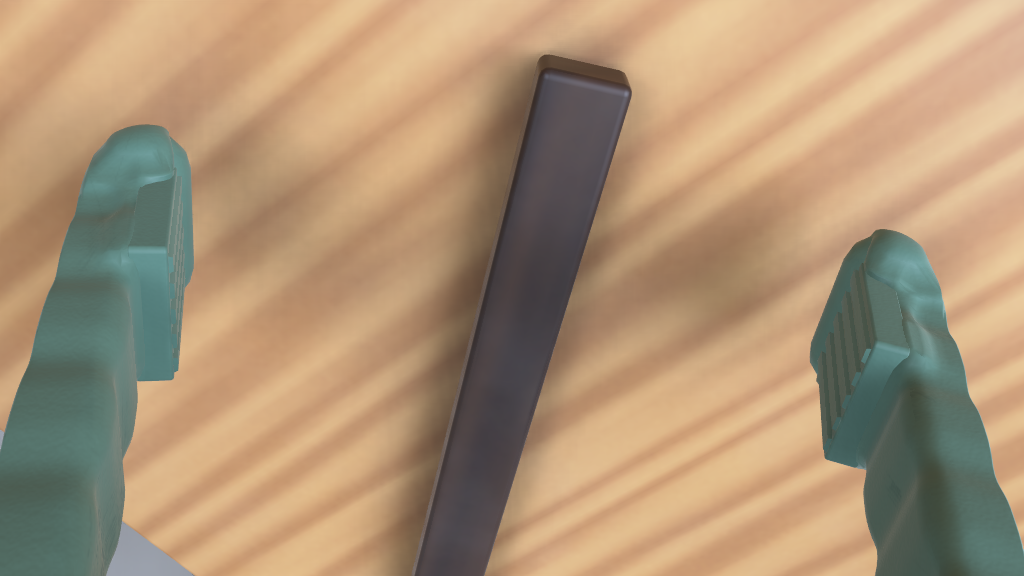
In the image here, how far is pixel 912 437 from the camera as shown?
0.127 meters

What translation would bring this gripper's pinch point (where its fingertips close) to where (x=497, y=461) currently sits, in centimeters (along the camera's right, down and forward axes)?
(-0.5, 4.9, 3.3)

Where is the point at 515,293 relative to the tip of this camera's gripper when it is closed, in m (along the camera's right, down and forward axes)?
(-0.001, 0.009, 0.009)

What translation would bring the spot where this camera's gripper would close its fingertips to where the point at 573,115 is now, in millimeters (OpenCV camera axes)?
(10, -25, -11)

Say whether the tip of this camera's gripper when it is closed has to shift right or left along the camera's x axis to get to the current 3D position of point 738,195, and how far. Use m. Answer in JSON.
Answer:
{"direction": "right", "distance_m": 0.047}

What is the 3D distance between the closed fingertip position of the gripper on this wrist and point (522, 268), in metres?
0.007

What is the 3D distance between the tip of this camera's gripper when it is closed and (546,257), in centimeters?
0.8

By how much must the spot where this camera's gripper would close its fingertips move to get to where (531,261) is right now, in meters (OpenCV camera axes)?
(0.003, 0.002, 0.005)

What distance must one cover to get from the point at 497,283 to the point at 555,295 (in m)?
0.013

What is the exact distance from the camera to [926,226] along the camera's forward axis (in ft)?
0.628

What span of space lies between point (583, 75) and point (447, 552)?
0.127 meters

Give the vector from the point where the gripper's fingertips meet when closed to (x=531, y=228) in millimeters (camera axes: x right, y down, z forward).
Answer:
(3, -4, 2)

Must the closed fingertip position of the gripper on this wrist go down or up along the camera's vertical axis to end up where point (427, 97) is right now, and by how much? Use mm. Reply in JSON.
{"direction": "up", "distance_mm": 30}

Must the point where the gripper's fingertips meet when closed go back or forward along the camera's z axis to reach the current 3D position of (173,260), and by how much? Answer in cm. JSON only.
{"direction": "back", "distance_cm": 4.1}

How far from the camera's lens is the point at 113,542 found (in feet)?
0.354

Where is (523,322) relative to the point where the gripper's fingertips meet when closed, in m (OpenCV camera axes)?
(0.001, 0.015, 0.013)

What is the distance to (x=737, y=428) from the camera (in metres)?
0.220

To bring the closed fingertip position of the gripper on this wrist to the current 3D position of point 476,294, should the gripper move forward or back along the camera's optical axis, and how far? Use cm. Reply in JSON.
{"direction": "forward", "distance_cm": 2.4}

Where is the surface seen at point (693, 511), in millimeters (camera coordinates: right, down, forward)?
(48, 59, 235)
